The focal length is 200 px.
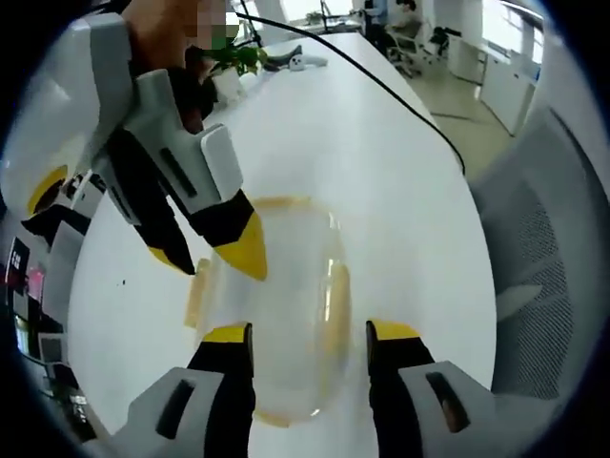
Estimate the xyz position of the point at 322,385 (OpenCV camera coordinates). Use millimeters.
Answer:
(12, 149, 153)

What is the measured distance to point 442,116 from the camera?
1346mm

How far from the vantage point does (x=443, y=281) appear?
0.175 meters

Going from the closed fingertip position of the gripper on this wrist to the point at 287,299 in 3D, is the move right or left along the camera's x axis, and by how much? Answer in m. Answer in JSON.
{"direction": "left", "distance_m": 0.021}

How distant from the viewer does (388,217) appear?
224 millimetres

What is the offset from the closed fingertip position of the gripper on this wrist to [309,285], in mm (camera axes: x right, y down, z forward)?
(2, 7, 82)

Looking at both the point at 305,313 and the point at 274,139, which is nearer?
the point at 305,313

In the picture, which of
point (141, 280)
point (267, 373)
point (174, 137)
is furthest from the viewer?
point (141, 280)

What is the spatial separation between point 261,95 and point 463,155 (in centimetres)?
144.4

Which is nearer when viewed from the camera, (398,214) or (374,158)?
(398,214)

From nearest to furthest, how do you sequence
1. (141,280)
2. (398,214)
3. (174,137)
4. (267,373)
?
1. (174,137)
2. (267,373)
3. (398,214)
4. (141,280)

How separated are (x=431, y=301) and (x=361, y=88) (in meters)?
0.471

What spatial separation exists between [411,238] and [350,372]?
0.508 feet

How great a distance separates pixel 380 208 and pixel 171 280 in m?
0.309

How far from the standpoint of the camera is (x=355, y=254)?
0.695ft

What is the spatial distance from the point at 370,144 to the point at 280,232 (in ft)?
0.632

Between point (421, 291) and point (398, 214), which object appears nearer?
point (421, 291)

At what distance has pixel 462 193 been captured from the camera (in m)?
0.216

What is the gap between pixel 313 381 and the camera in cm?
15.7

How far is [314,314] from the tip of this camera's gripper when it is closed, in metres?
0.074

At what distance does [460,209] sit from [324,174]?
0.193 meters

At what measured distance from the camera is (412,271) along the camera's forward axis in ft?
0.620

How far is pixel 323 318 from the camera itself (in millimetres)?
187

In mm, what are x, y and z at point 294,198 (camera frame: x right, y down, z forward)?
(-20, -41, 263)

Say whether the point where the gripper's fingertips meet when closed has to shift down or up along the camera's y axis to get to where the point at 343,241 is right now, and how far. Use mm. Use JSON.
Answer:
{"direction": "up", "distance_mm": 38}

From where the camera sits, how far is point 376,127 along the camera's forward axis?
305 mm

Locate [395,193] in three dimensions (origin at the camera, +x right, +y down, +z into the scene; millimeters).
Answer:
(107, -47, 237)
